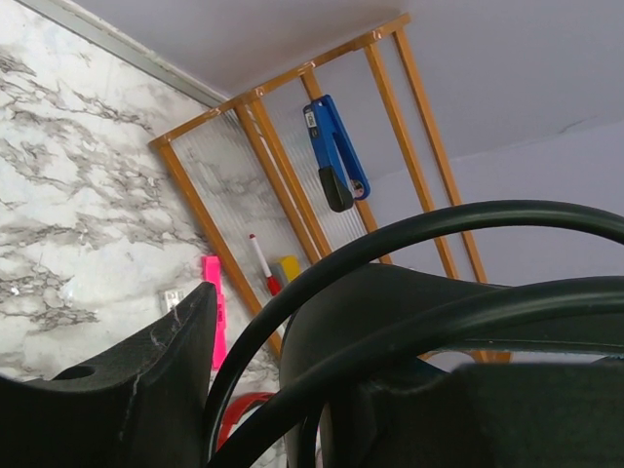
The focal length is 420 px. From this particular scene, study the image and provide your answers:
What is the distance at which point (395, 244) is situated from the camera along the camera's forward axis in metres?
0.093

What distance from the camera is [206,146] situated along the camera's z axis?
617mm

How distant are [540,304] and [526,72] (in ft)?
2.073

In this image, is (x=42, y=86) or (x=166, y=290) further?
(x=166, y=290)

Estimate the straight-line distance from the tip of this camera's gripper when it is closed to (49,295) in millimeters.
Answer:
381

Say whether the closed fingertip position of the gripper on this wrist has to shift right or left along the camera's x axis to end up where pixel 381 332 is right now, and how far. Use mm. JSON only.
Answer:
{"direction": "right", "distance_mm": 28}

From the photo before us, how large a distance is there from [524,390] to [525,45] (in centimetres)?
61.9

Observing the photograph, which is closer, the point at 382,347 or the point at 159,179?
the point at 382,347

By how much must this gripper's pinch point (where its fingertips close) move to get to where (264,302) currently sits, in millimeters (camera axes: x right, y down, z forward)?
(-60, 88, 515)

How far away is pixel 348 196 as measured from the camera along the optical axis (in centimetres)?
58.0

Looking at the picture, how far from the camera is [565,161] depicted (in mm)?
760

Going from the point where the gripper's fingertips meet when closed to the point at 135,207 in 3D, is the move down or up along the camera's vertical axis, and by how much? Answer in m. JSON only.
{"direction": "up", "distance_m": 0.054}

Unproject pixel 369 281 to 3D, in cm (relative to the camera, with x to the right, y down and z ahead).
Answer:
(1.3, 1.1, 9.9)

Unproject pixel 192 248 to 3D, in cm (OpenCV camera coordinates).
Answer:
(-16.7, 2.0, 57.8)

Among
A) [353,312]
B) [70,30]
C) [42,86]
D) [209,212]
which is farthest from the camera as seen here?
[209,212]

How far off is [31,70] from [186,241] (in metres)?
0.265

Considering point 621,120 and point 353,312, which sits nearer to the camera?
point 353,312

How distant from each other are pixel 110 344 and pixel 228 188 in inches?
11.09

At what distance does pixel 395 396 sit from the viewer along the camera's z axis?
4.6 centimetres

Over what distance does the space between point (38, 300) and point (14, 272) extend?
0.037 meters

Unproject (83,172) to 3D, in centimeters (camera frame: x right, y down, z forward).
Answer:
(-26.3, -7.1, 46.9)

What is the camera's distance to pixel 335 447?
0.274 feet

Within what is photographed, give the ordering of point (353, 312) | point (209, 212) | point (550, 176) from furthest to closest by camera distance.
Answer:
point (550, 176) > point (209, 212) > point (353, 312)

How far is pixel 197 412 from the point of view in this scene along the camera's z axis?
4.09 inches

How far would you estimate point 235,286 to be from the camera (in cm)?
61.1

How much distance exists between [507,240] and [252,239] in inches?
18.81

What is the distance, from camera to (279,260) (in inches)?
26.73
